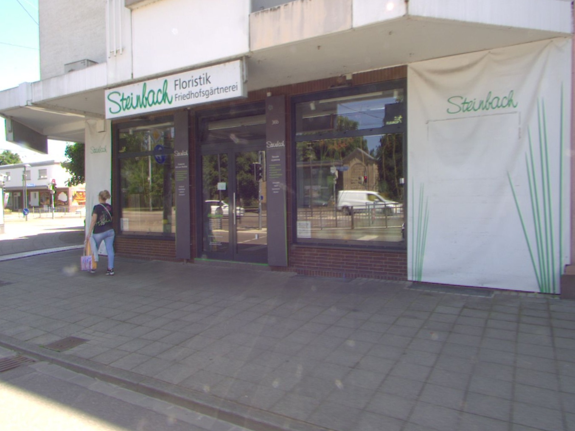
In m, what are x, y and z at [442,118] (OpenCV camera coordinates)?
(2.31, -1.38, 6.22)

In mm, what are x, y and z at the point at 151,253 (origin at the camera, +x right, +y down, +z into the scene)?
(-3116, 822, 9462)

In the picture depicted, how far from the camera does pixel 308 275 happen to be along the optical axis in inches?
291

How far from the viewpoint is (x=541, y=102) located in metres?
5.60

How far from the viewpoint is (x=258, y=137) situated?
9.49 metres

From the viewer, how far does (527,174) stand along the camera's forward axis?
18.8ft

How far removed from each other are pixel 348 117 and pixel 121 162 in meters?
5.55

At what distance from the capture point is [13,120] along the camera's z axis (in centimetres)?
966

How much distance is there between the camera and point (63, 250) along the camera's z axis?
38.2 ft

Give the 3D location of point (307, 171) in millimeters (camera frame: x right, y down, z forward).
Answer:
(390, -847, 8253)

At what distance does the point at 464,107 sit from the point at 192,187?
17.6ft

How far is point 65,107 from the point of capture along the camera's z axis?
897 cm

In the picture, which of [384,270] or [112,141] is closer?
[384,270]

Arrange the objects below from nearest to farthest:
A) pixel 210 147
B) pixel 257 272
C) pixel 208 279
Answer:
1. pixel 208 279
2. pixel 257 272
3. pixel 210 147

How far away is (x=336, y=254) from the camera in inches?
284

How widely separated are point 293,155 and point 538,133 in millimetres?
3826

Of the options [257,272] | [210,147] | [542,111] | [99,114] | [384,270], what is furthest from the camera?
[99,114]

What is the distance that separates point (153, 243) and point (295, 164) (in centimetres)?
395

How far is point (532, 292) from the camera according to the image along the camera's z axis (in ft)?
18.8

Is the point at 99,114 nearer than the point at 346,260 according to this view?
No

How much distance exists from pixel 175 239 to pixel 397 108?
5306 mm

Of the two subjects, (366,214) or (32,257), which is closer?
(366,214)

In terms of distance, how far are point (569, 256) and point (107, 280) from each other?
284 inches
